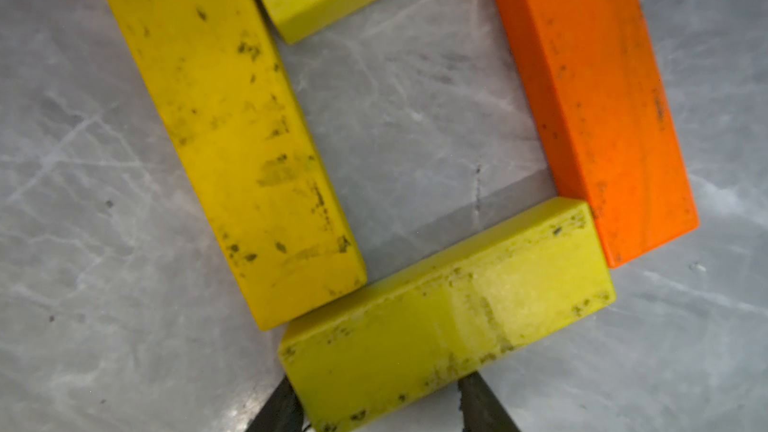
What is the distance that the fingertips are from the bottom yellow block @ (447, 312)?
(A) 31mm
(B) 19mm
(A) 31mm
